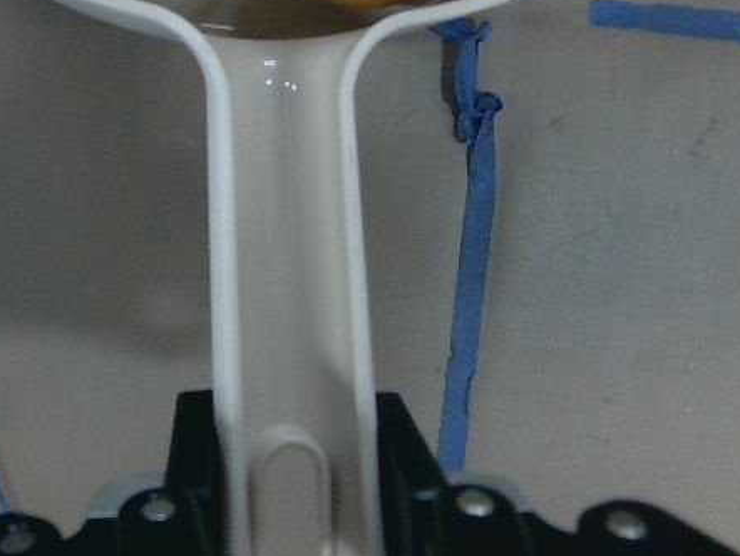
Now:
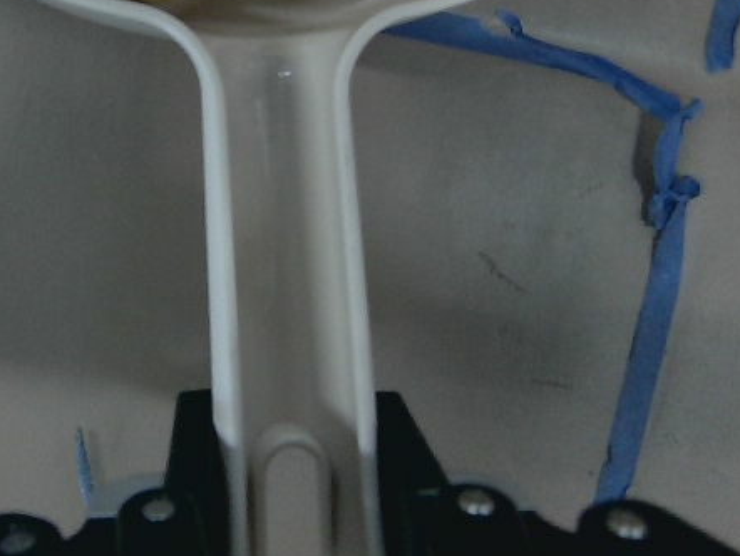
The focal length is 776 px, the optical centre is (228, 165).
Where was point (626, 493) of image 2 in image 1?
[471, 382]
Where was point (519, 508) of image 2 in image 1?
on the gripper
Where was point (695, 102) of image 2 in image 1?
[485, 25]
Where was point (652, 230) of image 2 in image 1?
[464, 145]
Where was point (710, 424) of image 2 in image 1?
[536, 310]
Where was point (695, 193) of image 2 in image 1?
[498, 107]
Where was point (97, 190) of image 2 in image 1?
out of view
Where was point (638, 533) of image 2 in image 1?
on the gripper
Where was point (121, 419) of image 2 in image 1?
[5, 390]
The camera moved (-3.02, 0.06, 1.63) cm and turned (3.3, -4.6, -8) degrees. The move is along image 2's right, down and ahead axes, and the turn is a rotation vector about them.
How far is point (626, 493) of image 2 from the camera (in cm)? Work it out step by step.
In image 1: (471, 382)
Lens distortion: small
Without the rotation = (471, 382) rotated by (-3.3, 4.6, 8) degrees = (509, 476)
Parallax in x = 509 - 626 = -117 px
Pixels from centre = 509 - 228 = 281 px
Depth = (focal length · move right - pixels from centre · move ahead) / parallax = (776 · (-3.02) - 281 · 1.63) / (-117) = (-2343.52 - 458.03) / (-117) = -2801.55 / (-117) = 23.9 cm
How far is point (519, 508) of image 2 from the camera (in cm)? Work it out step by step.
In image 1: it moves with the camera, so can't triangulate
Estimated depth ≈ 11.3 cm
